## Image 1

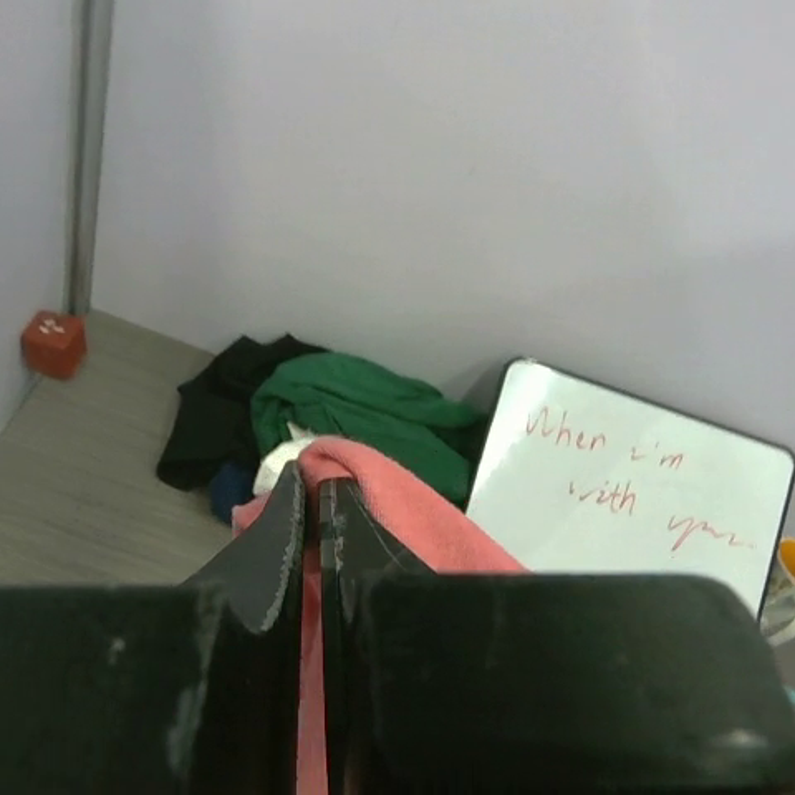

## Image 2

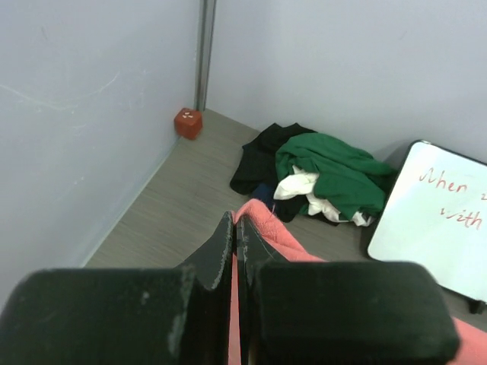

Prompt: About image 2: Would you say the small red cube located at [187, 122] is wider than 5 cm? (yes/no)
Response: Yes.

